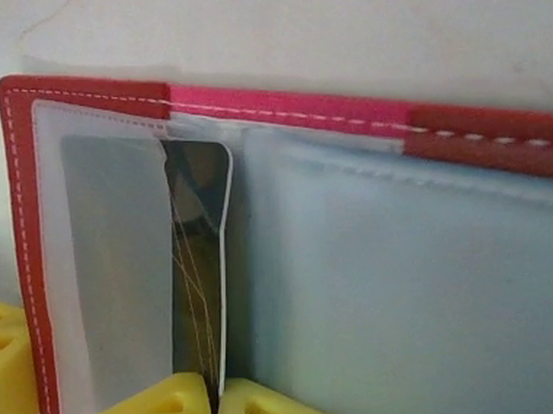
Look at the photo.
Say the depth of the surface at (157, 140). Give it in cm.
9.8 centimetres, roughly.
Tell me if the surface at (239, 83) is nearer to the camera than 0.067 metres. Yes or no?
no
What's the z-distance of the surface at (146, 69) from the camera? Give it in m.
Maybe 0.098 metres.
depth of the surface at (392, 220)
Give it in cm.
It's about 7.3 centimetres away.
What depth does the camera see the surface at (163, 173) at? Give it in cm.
The depth is 9.8 centimetres.
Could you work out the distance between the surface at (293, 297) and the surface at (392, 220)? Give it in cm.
Estimated: 2.1 centimetres.
